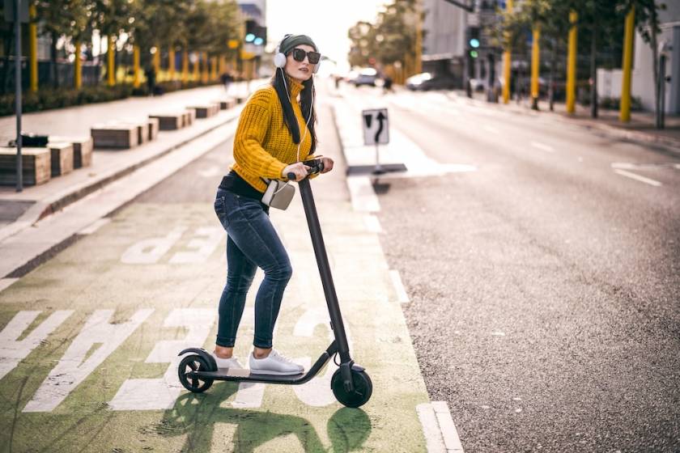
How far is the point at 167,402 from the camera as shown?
498 cm

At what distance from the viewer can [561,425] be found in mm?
4633

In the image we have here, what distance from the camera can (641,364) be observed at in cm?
561

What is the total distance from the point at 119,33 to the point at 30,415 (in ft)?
143

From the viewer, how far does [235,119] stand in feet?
112

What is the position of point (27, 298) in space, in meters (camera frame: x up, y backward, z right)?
(-0.58, -7.39, -2.50)

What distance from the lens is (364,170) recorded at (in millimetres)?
16891

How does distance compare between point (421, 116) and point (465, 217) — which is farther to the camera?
point (421, 116)

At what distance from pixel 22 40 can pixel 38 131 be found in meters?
21.6

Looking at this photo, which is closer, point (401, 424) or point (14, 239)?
point (401, 424)

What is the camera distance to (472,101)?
191ft

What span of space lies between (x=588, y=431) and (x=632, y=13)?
30200 millimetres

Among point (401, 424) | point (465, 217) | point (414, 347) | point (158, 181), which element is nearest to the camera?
point (401, 424)

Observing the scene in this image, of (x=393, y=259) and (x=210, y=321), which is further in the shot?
(x=393, y=259)

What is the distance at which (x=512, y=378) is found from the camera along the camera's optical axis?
212 inches

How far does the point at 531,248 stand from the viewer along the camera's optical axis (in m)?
9.45

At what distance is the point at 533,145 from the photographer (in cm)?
2302

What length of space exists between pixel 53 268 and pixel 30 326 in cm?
211

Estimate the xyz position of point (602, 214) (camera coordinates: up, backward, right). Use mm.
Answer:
(149, -11688, 3329)

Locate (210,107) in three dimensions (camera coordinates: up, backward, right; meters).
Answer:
(4.39, -34.12, -4.81)

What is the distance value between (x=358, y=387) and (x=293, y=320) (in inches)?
77.5

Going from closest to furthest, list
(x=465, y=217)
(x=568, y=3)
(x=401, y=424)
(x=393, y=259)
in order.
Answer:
(x=401, y=424), (x=393, y=259), (x=465, y=217), (x=568, y=3)

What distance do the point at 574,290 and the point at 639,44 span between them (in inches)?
1559
